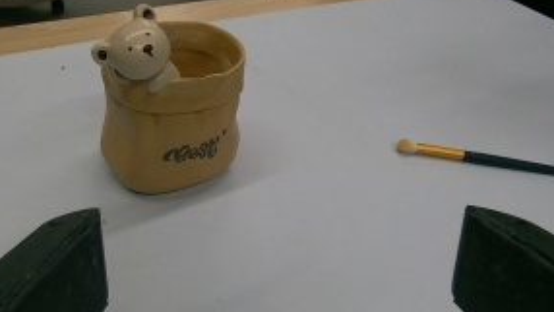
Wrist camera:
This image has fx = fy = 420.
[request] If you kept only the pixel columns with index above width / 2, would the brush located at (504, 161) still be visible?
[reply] Yes
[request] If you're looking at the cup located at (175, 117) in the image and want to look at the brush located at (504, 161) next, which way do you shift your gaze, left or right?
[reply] Right
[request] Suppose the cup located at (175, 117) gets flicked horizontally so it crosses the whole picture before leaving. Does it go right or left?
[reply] Right
